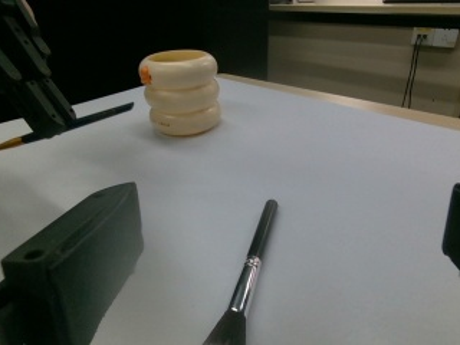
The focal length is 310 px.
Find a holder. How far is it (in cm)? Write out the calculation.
Position in the image: (178, 89)
Edges: (144, 95), (217, 90)
Size in the image = √((217 − 144)² + (95 − 90)²) = 73 px
True size ≈ 9.6 cm
Distance = focal length × true size / size in the image = 310 × 9.6 / 73 = 40.8 cm
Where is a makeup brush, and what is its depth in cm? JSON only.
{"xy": [250, 265], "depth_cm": 21.9}
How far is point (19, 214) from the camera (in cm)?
29.2
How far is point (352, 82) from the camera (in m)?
1.582
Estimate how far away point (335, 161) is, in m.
0.356
